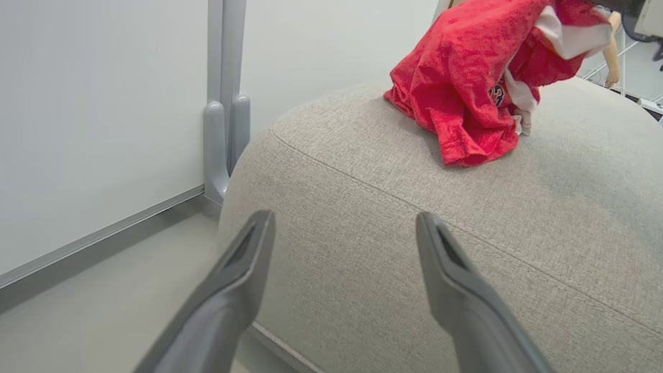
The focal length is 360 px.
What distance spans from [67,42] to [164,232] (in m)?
0.357

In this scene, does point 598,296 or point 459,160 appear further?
point 459,160

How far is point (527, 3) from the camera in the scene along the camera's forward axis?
28.7 centimetres

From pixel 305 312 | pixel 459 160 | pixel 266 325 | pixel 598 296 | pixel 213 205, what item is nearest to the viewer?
pixel 598 296

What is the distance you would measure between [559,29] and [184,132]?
0.518 meters

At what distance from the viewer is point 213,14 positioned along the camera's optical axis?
537mm

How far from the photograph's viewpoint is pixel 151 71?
487 millimetres

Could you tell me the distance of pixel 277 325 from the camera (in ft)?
1.226

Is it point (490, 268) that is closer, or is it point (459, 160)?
point (490, 268)

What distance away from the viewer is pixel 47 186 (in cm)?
42.9

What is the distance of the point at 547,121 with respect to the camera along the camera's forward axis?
0.434m

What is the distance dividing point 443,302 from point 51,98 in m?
0.477

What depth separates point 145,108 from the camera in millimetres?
502

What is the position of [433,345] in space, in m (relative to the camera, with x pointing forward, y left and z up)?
(0.272, -0.082, -0.126)

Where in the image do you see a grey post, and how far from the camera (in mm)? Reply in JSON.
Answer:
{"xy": [226, 99], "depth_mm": 631}

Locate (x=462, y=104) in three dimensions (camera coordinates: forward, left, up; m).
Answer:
(0.310, -0.115, 0.072)

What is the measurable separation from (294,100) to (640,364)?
0.728 meters

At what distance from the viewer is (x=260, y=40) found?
639mm
